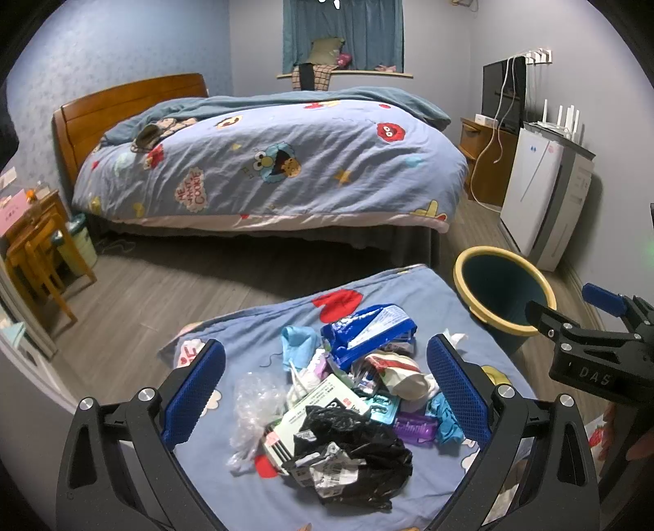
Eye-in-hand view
Q: Is it the blue snack wrapper near (368, 331) or the white box near (320, 401) that's closer to the camera?
1. the blue snack wrapper 2. the white box
A: 2. the white box
Q: I want to know how far the purple wrapper near (415, 429) is from the camera.
1. 40 cm 2. 25 cm 3. 9 cm 4. 15 cm
A: 2. 25 cm
Q: The black plastic bag near (360, 454) or the cartoon duvet near (266, 159): which one is nearer the camera?
1. the black plastic bag 2. the cartoon duvet
A: 1. the black plastic bag
Q: Which has more distance from the camera: the spot at pixel (243, 179) or the spot at pixel (199, 71)?
1. the spot at pixel (199, 71) 2. the spot at pixel (243, 179)
A: 1. the spot at pixel (199, 71)
Q: closer one? the spot at pixel (393, 75) / the spot at pixel (518, 364)
1. the spot at pixel (393, 75) 2. the spot at pixel (518, 364)
A: 2. the spot at pixel (518, 364)
